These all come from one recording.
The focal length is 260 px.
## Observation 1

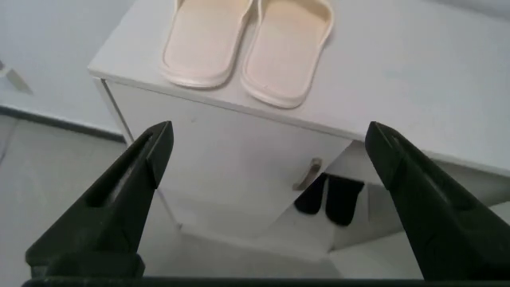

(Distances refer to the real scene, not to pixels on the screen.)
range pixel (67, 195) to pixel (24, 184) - 14.6 centimeters
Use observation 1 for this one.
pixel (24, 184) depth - 83.1 centimeters
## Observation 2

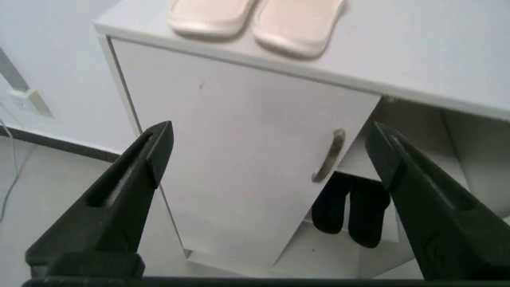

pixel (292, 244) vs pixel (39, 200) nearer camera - pixel (292, 244)
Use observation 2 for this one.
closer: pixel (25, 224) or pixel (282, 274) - pixel (282, 274)
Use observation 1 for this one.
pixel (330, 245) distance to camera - 77.5 centimeters
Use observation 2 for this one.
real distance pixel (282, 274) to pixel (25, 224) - 78.2 centimeters
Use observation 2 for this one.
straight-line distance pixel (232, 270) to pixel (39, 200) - 66.1 centimeters
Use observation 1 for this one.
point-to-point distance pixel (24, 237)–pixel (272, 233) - 73.5 centimeters
